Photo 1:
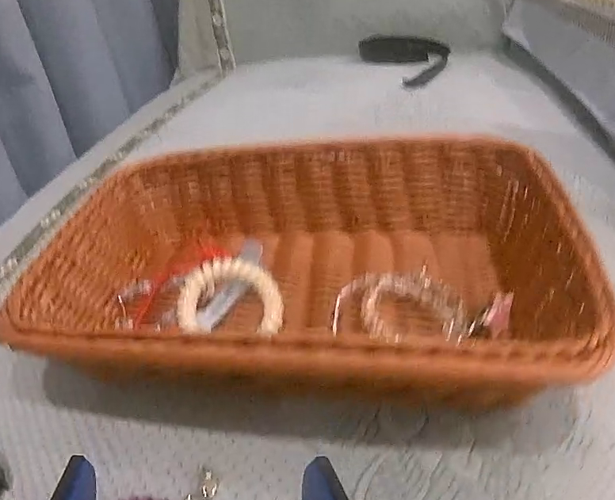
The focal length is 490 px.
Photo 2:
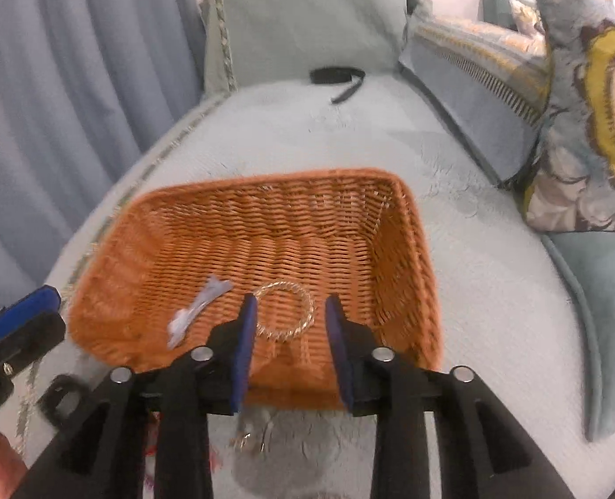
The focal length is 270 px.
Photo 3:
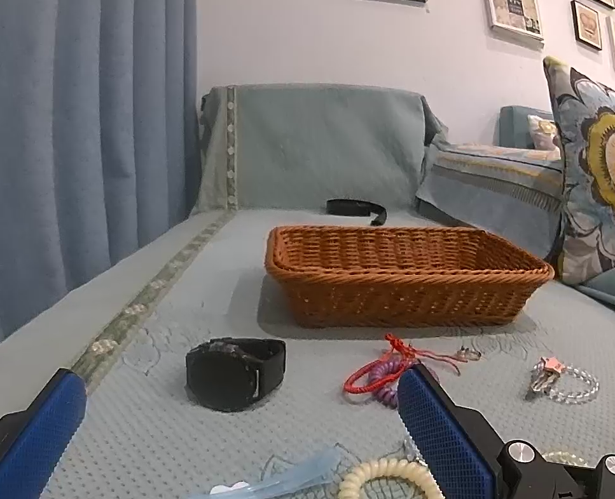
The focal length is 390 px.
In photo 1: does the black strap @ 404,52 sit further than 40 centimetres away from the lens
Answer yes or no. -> yes
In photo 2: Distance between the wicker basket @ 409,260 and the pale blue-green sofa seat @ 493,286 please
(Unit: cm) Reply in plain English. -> They're about 12.9 centimetres apart.
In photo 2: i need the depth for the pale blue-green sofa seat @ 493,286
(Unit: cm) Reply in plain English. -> Close to 22.0 centimetres.
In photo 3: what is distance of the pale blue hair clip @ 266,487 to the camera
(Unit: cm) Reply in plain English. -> About 17.0 centimetres.
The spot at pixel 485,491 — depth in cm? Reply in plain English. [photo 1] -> Depth: 17.5 centimetres.
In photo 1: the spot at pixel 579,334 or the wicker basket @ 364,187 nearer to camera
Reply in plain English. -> The spot at pixel 579,334 is nearer the lens.
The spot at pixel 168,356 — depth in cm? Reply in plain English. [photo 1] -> Somewhere near 17.5 centimetres.
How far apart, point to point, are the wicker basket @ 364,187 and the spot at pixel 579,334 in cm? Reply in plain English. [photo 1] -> Looks like 17.5 centimetres.
